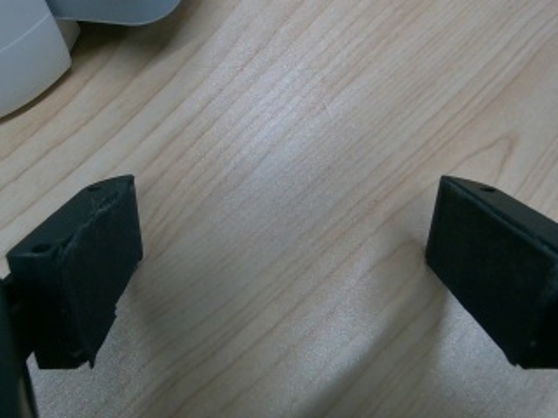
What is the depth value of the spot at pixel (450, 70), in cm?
13.4 centimeters
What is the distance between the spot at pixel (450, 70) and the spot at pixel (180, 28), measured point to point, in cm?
9.6 centimeters
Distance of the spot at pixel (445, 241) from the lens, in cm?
9.0 centimeters
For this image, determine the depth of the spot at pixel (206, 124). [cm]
11.8 centimeters
